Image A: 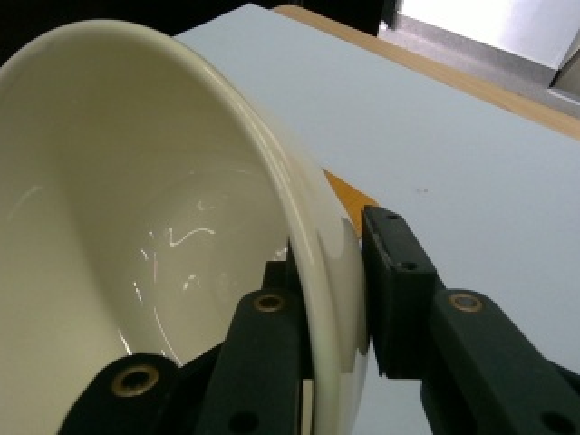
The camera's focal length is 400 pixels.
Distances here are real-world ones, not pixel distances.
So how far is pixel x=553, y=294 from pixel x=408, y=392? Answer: 117 millimeters
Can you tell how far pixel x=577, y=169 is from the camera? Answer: 310 millimeters
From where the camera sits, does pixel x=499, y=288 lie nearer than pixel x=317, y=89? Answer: yes
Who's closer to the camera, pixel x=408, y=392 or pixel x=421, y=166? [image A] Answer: pixel x=408, y=392
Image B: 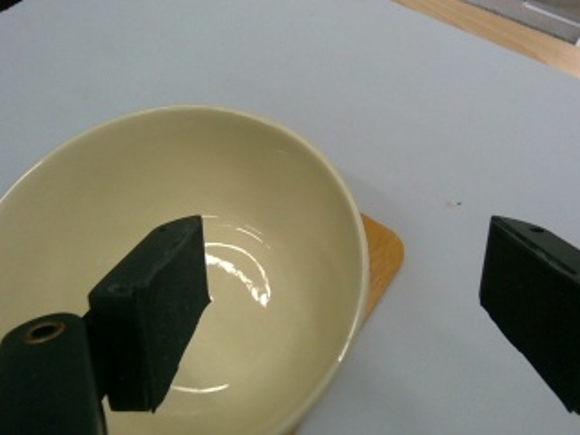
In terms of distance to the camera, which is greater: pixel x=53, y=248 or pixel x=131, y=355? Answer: pixel x=53, y=248
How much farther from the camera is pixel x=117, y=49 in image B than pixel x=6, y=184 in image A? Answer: 122 millimeters
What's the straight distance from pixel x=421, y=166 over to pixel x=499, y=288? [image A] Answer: 117 millimeters
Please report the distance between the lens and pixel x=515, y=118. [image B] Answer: 242 millimeters
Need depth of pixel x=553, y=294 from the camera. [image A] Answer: 236 millimeters
